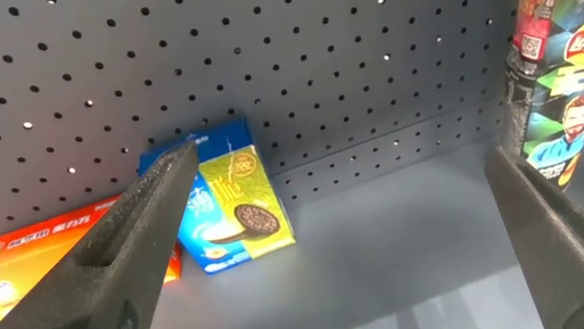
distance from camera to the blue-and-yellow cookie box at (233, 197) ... 0.32 meters
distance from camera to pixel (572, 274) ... 0.08 meters
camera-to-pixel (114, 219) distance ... 0.09 meters
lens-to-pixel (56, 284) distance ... 0.07 meters
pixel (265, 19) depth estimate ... 0.29 meters
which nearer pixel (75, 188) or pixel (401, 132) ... pixel (75, 188)
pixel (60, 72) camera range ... 0.27 meters
